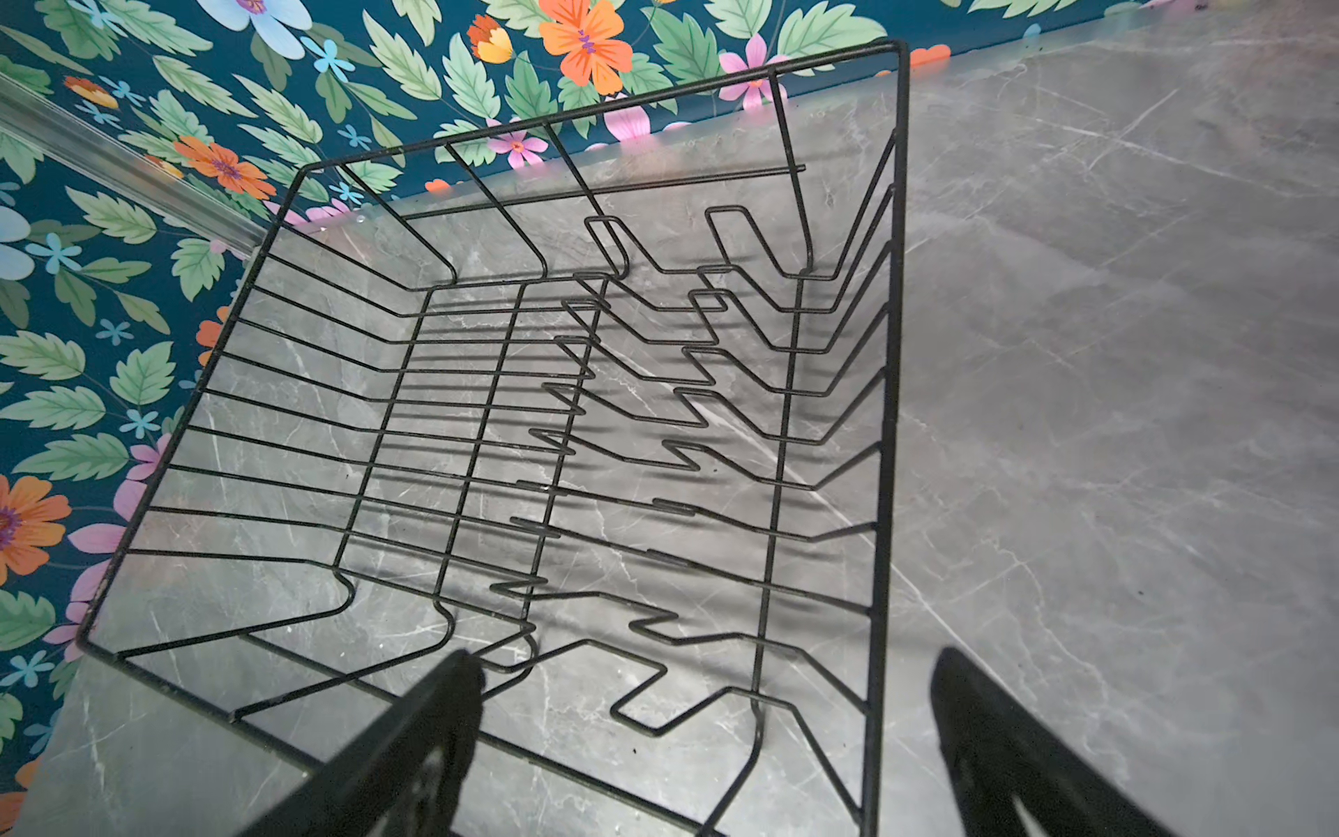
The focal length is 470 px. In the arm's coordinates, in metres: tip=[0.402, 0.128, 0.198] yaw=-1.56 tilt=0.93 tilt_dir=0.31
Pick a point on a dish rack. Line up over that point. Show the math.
Dish rack: pixel (537, 428)
Spot straight below the gripper: (821, 637)
Error right in the picture ~ -0.198 m
Error up in the picture ~ 0.135 m
Picture right, in the arm's axes = (cos(yaw), sin(yaw)) = (cos(-1.56), sin(-1.56)) = (0.011, -1.000)
Picture up, in the arm's axes = (-sin(yaw), cos(yaw)) = (1.000, 0.011)
Move = error right * picture right + error up * picture up = -0.198 * (0.011, -1.000) + 0.135 * (1.000, 0.011) = (0.133, 0.199) m
Target = tip + move = (0.402, 0.128) + (0.133, 0.199) = (0.535, 0.327) m
Distance to move = sqrt(0.133**2 + 0.199**2) = 0.239 m
Lined up before moving (within 0.02 m)? 0.239 >= 0.02, so no
